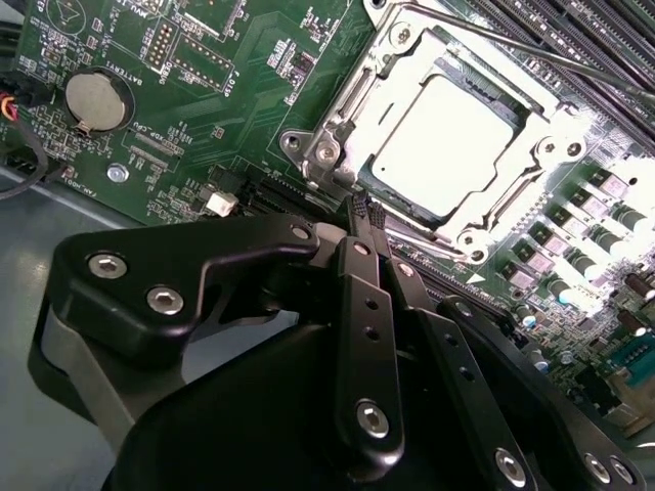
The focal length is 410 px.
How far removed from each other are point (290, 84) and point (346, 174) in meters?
0.038

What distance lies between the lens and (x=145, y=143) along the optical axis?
0.504ft

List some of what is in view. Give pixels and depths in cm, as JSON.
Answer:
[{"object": "cpu cover", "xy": [353, 100], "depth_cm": 14.1}, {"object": "thin metal lever rod", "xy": [532, 49], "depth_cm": 13.7}, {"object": "coin battery", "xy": [97, 100], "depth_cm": 14.0}]

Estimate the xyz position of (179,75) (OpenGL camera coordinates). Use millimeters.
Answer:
(-52, 59, -142)

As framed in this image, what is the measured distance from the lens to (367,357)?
7.8 centimetres

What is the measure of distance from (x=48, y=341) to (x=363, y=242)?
83mm

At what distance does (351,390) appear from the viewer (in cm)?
6.9

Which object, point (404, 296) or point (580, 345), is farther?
point (580, 345)

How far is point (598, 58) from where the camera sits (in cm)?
14.0

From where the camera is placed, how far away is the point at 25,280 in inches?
6.69

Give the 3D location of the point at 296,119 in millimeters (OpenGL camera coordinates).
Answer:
(-11, 46, -150)

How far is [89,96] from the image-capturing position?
139 mm

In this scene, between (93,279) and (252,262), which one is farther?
(252,262)

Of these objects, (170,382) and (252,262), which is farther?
(252,262)

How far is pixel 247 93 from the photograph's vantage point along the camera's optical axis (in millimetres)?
146

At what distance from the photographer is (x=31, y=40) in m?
0.136

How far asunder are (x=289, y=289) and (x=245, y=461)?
0.056 metres

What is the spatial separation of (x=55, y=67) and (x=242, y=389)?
0.137 meters
